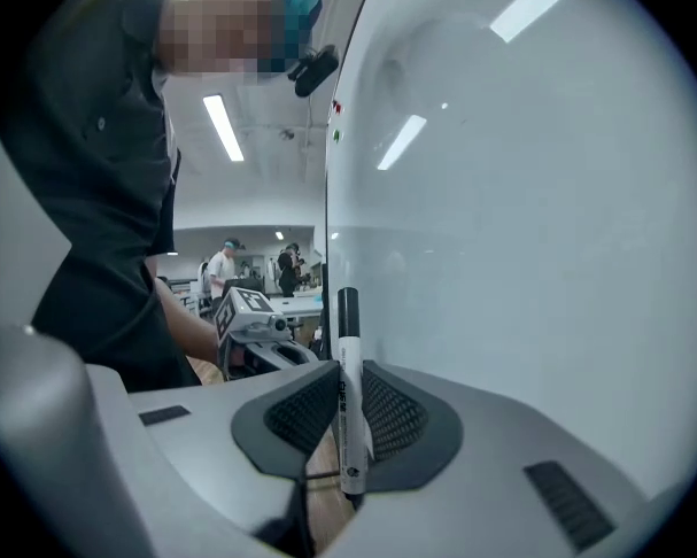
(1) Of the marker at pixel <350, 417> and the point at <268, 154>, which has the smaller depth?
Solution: The marker at pixel <350, 417>
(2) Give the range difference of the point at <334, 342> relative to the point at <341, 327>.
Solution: 37.8 cm
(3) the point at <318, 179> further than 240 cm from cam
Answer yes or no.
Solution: Yes
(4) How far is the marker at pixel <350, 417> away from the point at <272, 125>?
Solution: 282.0 cm
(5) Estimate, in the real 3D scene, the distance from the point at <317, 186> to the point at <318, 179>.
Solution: 16.7 cm
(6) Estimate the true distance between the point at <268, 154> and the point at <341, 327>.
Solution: 345.6 cm
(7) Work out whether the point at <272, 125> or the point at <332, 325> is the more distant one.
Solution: The point at <272, 125>
